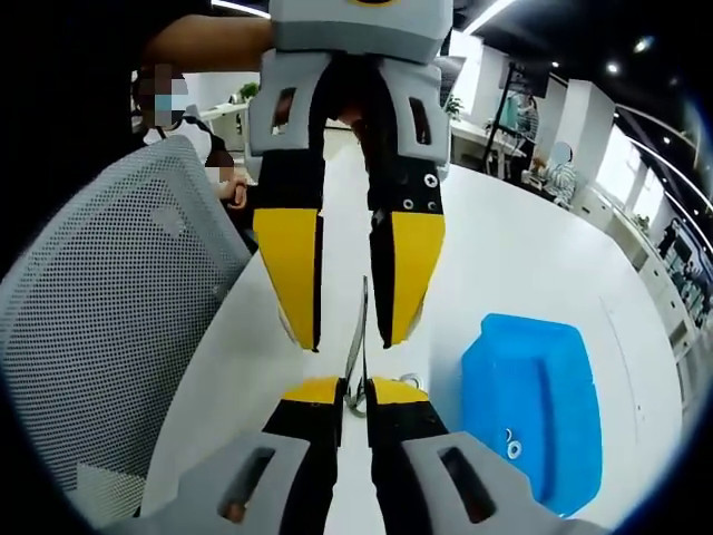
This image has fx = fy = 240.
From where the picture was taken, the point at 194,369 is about 5.6 in away.
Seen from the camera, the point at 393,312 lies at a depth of 3.1 in.
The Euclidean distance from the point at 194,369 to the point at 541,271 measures 17.7 in.
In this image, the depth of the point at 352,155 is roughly 20.7 in.
